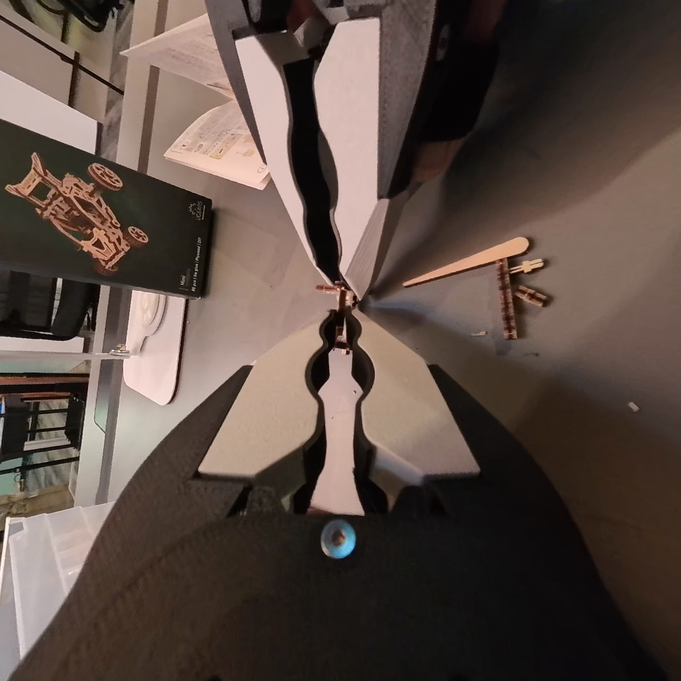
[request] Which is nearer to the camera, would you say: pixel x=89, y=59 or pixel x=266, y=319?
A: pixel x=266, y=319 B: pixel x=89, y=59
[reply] A
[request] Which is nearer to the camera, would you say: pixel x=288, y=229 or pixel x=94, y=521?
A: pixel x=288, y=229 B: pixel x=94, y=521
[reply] A
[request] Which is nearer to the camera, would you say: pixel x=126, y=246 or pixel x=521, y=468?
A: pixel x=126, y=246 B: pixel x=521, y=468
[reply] B
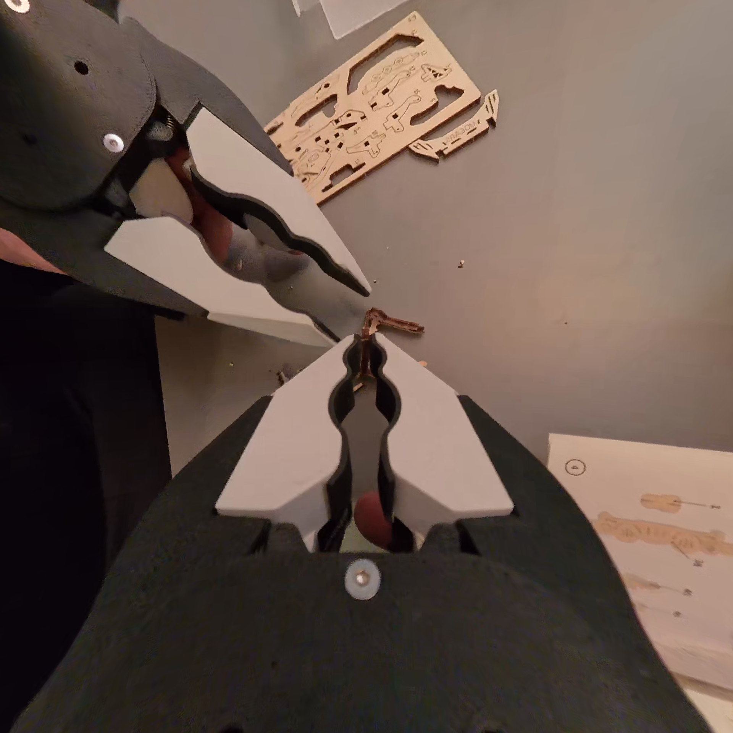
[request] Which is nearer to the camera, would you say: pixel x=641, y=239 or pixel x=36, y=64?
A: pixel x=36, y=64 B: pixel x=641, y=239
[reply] A
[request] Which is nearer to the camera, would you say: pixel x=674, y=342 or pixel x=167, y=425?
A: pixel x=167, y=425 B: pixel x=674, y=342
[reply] B
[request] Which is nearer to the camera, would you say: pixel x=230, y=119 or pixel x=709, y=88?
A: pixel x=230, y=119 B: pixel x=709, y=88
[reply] A
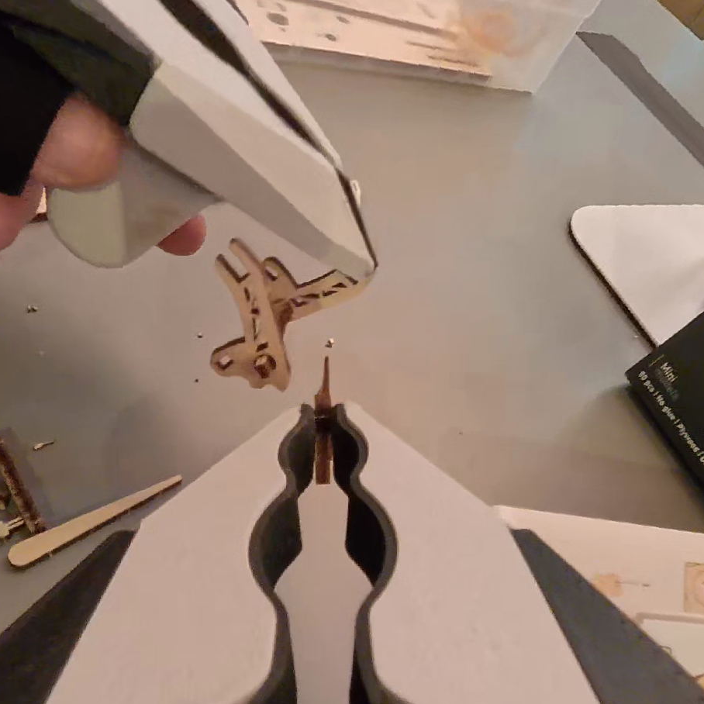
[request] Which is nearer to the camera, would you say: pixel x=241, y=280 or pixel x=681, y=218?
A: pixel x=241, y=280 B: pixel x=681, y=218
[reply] A
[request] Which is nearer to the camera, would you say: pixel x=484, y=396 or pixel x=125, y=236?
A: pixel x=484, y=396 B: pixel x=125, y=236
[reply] B
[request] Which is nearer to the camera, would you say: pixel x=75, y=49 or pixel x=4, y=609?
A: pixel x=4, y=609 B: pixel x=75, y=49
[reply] B
